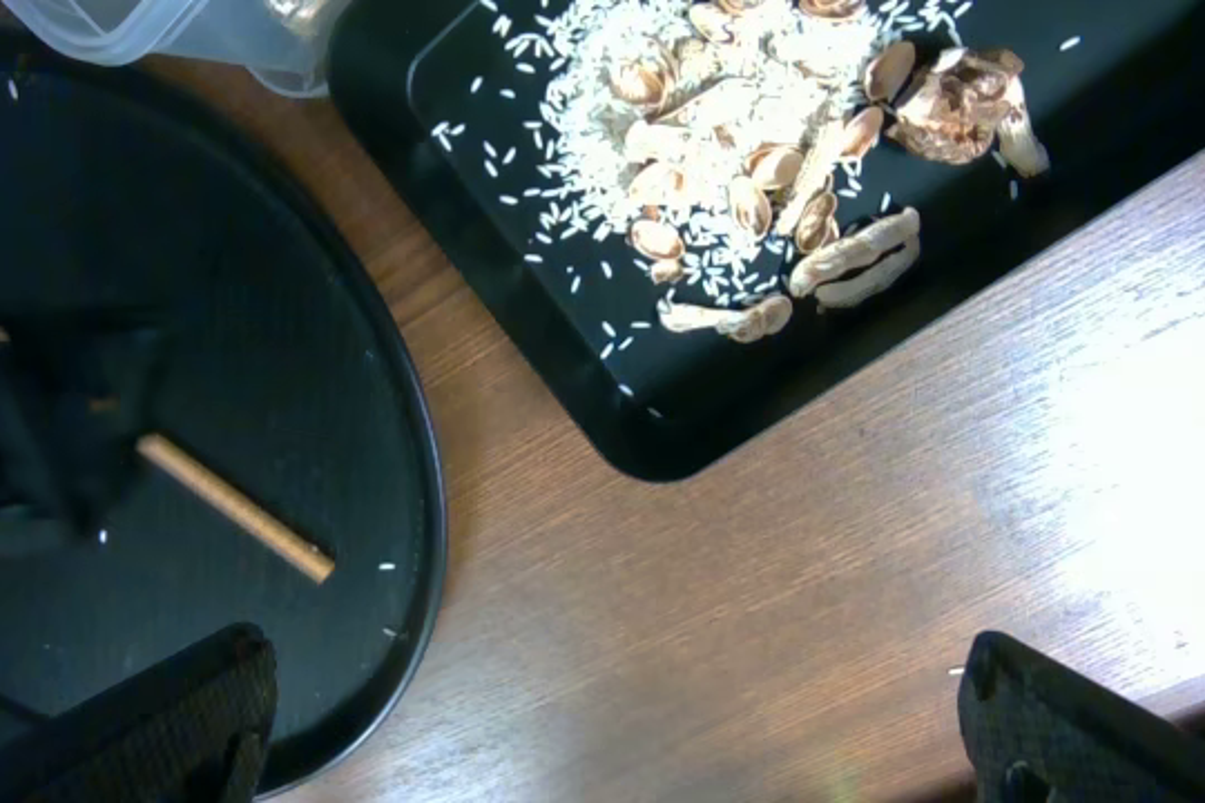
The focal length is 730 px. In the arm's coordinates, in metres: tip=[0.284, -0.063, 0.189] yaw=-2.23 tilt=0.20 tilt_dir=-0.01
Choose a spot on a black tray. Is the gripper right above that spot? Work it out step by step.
Black tray: pixel (1183, 65)
Going straight down, the gripper lands at: (679, 360)
Error right in the picture ≈ 0.159 m
Error up in the picture ≈ 0.103 m
Picture right, in the arm's axes = (cos(yaw), sin(yaw)) = (cos(-2.23), sin(-2.23)) = (-0.612, -0.790)
Picture up, in the arm's axes = (-sin(yaw), cos(yaw)) = (0.790, -0.612)
Move = error right · picture right + error up · picture up = 0.159 · (-0.612, -0.790) + 0.103 · (0.790, -0.612) = (-0.016, -0.189) m
Target = tip + move = (0.284, -0.063) + (-0.016, -0.189) = (0.268, -0.252) m
Distance to move = √((-0.016)² + (-0.189)²) = 0.190 m
Lined up (within 0.02 m)? 0.190 ≥ 0.02, so no
